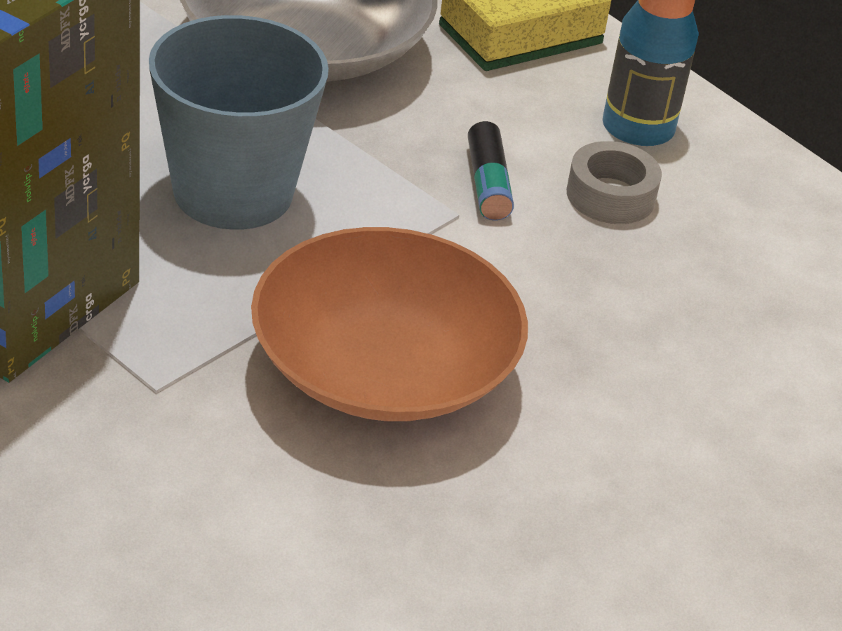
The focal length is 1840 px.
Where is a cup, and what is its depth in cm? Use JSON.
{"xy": [229, 147], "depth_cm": 89.3}
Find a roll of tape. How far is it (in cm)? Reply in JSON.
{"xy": [610, 196], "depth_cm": 96.8}
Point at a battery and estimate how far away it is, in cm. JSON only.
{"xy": [490, 171], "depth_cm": 97.3}
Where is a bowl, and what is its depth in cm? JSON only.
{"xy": [389, 322], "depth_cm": 89.2}
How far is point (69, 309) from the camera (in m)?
0.856
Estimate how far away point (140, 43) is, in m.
1.057
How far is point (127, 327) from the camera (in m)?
0.876
